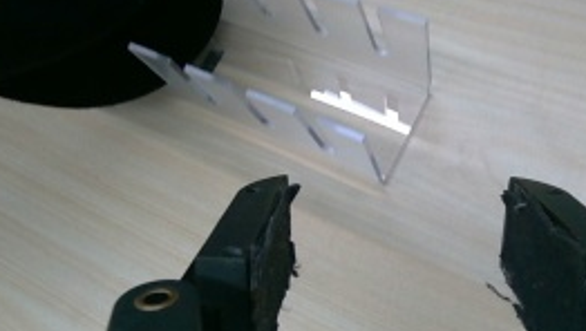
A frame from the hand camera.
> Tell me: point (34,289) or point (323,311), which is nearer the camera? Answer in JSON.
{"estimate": "point (323,311)"}
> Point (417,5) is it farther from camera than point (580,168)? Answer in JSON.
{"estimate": true}
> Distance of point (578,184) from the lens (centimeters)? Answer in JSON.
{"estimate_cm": 24.0}
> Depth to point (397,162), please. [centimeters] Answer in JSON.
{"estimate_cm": 27.3}
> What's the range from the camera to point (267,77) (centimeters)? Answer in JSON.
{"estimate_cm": 31.9}
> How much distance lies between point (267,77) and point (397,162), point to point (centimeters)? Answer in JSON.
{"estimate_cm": 10.4}
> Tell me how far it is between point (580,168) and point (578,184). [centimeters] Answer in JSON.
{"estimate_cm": 0.9}
